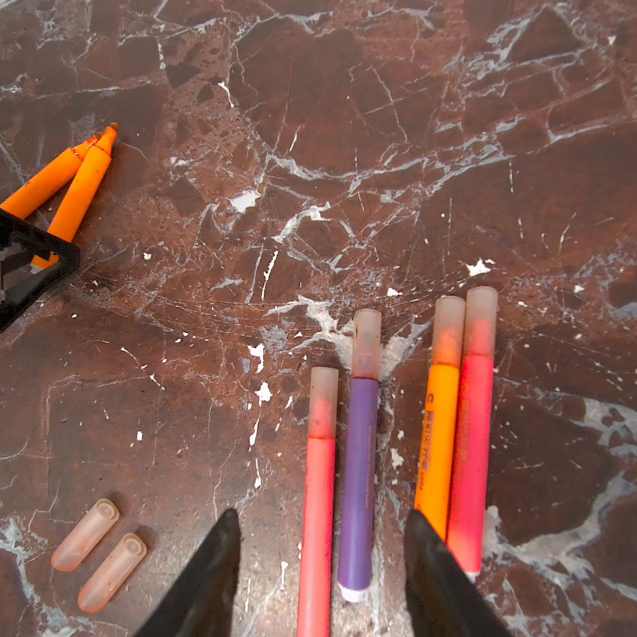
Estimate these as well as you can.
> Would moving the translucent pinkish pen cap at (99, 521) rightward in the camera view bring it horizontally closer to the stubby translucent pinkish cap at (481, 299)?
Yes
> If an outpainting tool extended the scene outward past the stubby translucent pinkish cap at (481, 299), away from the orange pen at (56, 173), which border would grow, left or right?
Right
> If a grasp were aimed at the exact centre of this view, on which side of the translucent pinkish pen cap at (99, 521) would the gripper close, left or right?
Right
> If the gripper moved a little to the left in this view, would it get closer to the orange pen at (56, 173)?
Yes
